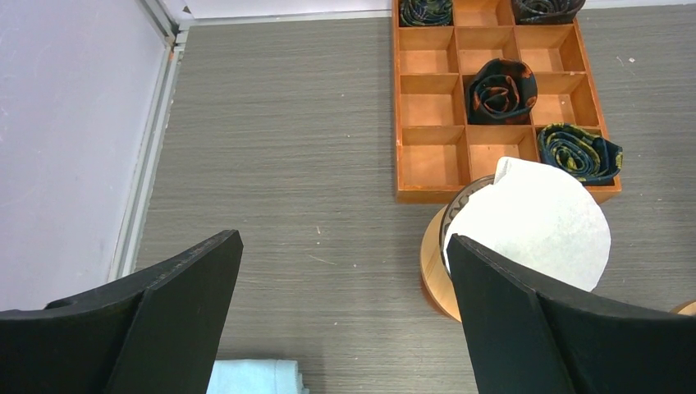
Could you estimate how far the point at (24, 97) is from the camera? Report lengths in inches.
15.1

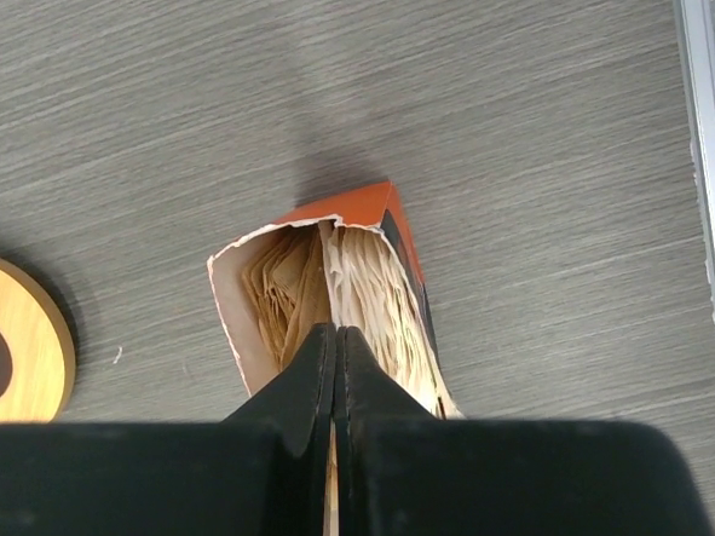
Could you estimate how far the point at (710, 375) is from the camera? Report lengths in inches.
11.4

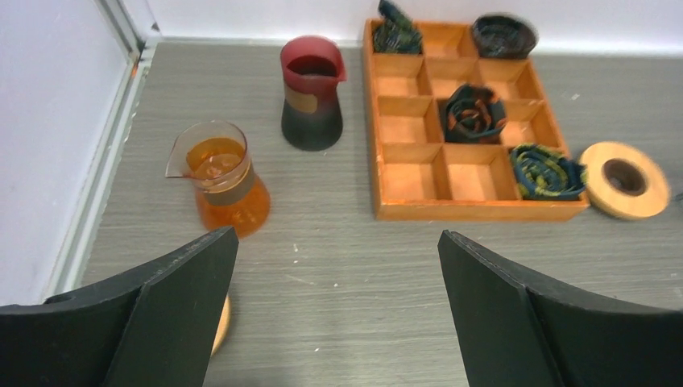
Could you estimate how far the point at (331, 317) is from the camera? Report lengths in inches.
15.4

